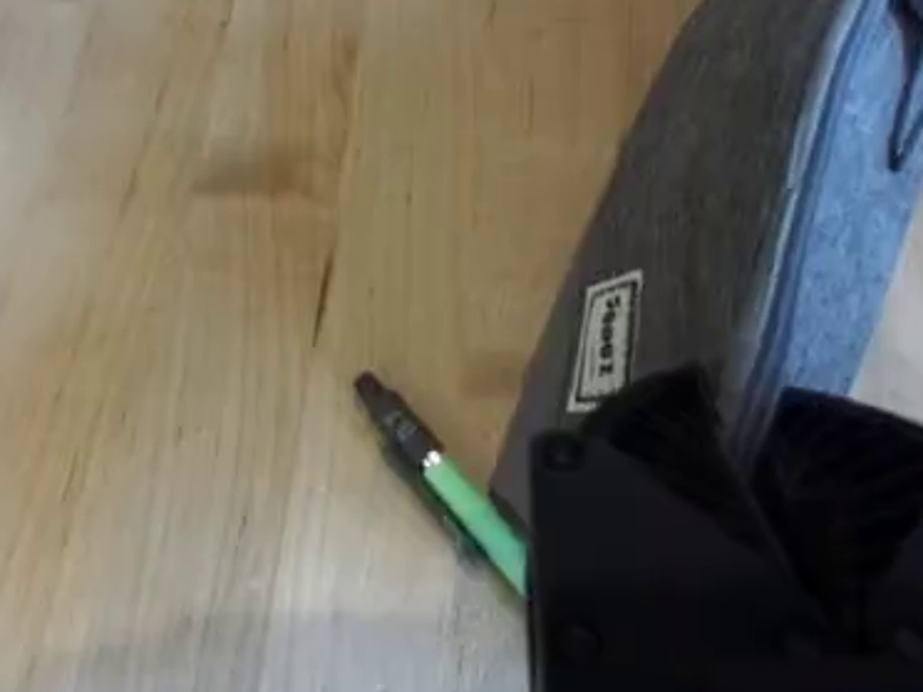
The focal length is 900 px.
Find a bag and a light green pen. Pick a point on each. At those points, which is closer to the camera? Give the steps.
Bag: at (733, 264), depth ≈ 20.1 cm
Light green pen: at (413, 450), depth ≈ 25.6 cm
Compare the depths: 20.1 < 25.6
Answer: bag
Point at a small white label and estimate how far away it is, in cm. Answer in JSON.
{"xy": [601, 363], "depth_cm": 22.2}
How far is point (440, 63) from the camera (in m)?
0.32
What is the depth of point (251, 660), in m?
0.24
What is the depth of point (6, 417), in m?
0.26
